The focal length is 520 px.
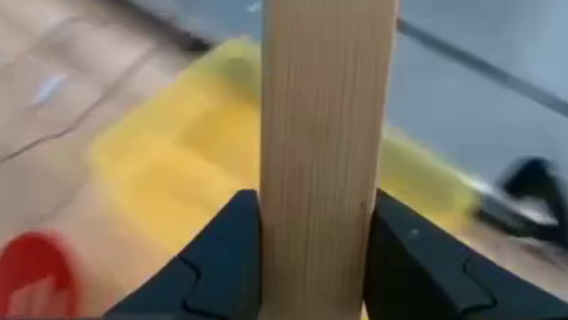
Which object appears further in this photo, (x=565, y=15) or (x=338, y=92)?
(x=565, y=15)

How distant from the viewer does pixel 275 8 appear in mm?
88

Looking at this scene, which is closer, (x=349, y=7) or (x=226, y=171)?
(x=349, y=7)

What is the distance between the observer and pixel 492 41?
80.02 inches

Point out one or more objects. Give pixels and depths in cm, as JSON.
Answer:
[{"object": "pale wooden utensil", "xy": [337, 24], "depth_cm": 8.9}]

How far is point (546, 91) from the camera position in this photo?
1919mm

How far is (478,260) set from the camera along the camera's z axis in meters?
0.075

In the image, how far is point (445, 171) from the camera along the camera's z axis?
43.3cm

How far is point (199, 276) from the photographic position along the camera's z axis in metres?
0.069

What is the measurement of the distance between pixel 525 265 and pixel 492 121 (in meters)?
1.477

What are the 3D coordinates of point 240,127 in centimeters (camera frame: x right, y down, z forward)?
(-4.3, -3.2, 49.9)

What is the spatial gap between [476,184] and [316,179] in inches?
14.64

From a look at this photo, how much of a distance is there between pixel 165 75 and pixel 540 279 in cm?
39.5

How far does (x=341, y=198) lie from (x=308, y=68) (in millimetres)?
25

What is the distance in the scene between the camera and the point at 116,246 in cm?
41.7

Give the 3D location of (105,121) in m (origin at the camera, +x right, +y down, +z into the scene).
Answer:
(-0.171, -0.037, 0.485)

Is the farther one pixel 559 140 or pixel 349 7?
pixel 559 140

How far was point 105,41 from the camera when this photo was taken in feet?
1.778
